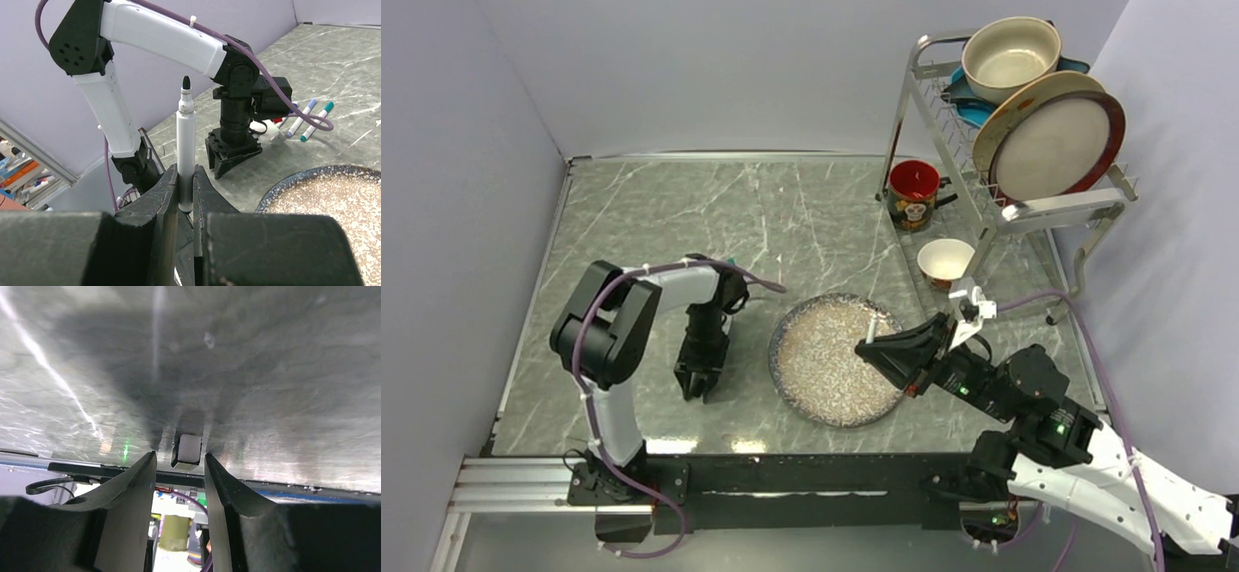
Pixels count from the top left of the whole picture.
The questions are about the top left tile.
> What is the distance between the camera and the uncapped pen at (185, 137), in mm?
113
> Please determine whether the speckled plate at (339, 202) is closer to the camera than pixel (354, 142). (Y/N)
Y
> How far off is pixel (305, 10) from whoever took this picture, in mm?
846
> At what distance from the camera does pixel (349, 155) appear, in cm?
43.4
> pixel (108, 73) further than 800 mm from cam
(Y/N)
N
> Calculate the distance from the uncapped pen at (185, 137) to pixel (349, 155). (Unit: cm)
43.6
